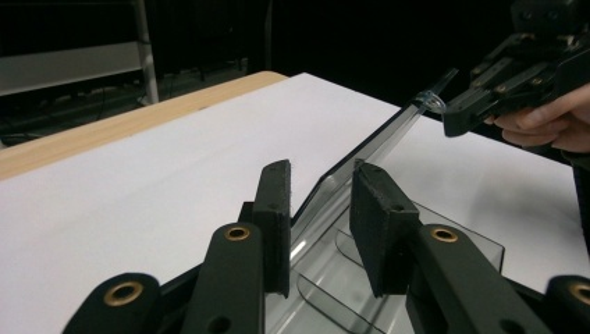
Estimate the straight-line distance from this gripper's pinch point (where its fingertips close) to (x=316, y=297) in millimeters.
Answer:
138

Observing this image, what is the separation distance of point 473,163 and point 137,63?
68.40 inches

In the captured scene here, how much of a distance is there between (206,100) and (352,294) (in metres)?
0.420

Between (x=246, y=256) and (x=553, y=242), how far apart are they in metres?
0.395

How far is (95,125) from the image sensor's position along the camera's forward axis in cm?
43.1

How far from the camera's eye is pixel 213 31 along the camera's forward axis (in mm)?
2172

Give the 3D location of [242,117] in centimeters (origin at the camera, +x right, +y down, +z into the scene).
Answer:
(-8.0, -7.6, 45.9)

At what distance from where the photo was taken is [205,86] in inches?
84.31

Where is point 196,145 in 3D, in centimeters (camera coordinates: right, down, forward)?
(-12.6, -2.8, 38.6)

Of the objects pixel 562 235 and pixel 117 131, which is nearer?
pixel 562 235

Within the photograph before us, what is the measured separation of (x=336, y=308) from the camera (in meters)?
0.214

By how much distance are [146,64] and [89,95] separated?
52.7 centimetres

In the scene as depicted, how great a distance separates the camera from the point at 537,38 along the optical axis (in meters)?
0.246

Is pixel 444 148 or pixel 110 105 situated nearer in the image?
pixel 444 148

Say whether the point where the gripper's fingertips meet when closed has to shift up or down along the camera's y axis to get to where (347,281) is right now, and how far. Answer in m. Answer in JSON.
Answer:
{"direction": "down", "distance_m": 0.088}

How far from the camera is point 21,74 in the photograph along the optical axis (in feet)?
4.376

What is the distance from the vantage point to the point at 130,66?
1622 millimetres

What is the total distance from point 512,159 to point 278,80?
0.455 meters

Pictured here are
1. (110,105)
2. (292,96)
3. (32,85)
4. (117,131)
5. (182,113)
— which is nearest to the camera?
(117,131)

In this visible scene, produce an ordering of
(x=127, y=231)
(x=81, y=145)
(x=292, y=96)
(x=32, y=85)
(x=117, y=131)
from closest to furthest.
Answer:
1. (x=127, y=231)
2. (x=81, y=145)
3. (x=117, y=131)
4. (x=292, y=96)
5. (x=32, y=85)

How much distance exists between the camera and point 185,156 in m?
0.365

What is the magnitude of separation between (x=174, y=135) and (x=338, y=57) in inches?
36.70

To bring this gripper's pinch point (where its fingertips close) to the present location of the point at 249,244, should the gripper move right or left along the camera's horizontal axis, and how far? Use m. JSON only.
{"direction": "left", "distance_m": 0.019}

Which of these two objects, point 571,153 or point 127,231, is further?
point 571,153

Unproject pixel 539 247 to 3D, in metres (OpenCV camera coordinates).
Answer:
(0.257, 0.084, 0.316)

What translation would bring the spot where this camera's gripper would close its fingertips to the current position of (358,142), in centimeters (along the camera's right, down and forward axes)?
(8.3, -4.4, 33.0)

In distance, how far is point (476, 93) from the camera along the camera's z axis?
0.804 ft
